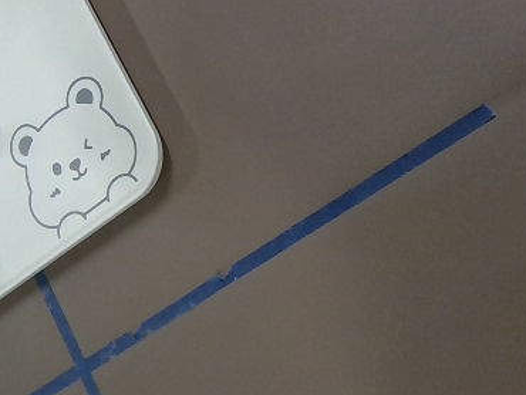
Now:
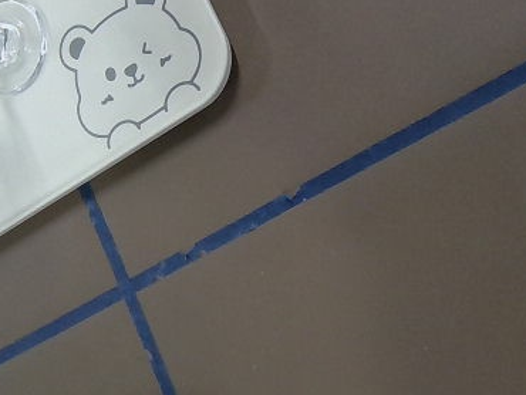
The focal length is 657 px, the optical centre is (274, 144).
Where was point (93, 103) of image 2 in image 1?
[43, 196]
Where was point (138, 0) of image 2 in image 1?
[78, 100]
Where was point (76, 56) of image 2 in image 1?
[25, 153]
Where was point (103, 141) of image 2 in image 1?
[53, 231]
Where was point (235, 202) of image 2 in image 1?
[175, 283]
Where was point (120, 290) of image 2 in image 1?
[76, 370]
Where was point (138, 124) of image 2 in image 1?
[84, 214]
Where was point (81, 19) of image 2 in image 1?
[28, 118]
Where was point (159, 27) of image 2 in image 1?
[98, 124]
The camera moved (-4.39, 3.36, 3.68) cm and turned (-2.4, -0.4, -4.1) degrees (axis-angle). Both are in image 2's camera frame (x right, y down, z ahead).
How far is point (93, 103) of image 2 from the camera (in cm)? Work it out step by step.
Same point in image 1: (43, 196)
Lens distortion: small
Without the rotation = (43, 196) rotated by (2.4, 0.4, 4.1) degrees = (46, 152)
Disparity in y = 152 − 103 = 49 px
Pixels from centre = 152 − 144 = 8 px
Depth = (focal length × move down − pixels from centre × move ahead) ÷ disparity = (657 × 3.36 − 8 × 3.68) ÷ 49 = (2207.52 − 29.44) ÷ 49 = 2178.08 ÷ 49 = 44.5 cm
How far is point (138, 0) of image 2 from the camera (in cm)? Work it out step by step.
Same point in image 1: (78, 100)
Lens distortion: small
Without the rotation = (78, 100) rotated by (2.4, 0.4, 4.1) degrees = (87, 59)
Disparity in y = 59 − 0 = 59 px
Pixels from centre = 59 − 144 = -85 px
Depth = (focal length × move down − pixels from centre × move ahead) ÷ disparity = (657 × 3.36 − (-85) × 3.68) ÷ 59 = (2207.52 − (-312.8)) ÷ 59 = 2520.32 ÷ 59 = 42.7 cm
